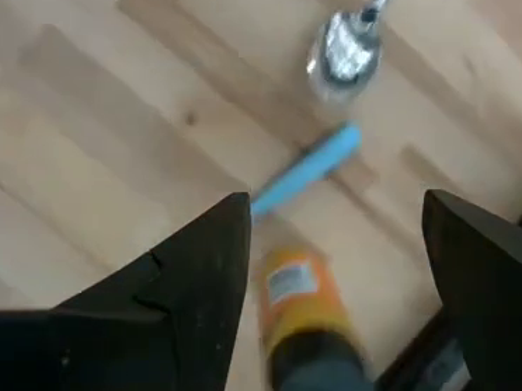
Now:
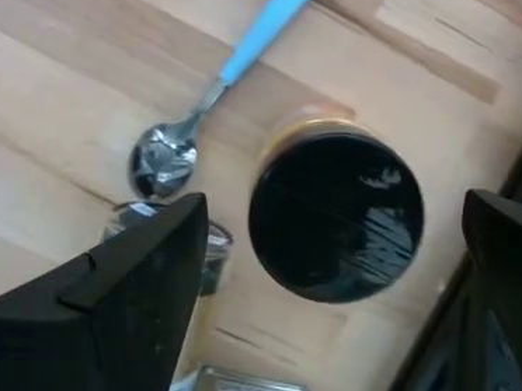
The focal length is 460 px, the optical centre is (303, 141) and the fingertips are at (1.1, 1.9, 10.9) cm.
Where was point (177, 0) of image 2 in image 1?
[221, 149]
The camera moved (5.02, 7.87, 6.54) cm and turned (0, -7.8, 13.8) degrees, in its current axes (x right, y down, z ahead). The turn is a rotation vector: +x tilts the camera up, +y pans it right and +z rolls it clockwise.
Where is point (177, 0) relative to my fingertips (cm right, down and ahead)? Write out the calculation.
Match in image 1: (221, 149)
Lens distortion: small
Without the rotation = (221, 149) rotated by (0, 7.8, -13.8) degrees = (288, 160)
Disparity in y = 160 − 0 = 160 px
Pixels from centre = 160 − 141 = 19 px
Depth = (focal length × move down − pixels from centre × move ahead) / disparity = (460 × 7.87 − 19 × 6.54) / 160 = (3620.2 − 124.26) / 160 = 3495.94 / 160 = 21.8 cm
Right of the camera = (x − centre x) × depth / focal length = (177 − 303) × 21.8 / 460 = -6.0 cm
Down from the camera = (y − centre y) × depth / focal length = (0 − 141) × 21.8 / 460 = -6.7 cm
Offset = (right, down, depth) − fingertips = (-6.0, -6.7, 21.8) − (1.1, 1.9, 10.9) = (-7.1, -8.6, 10.9) cm
Between the fingers? no
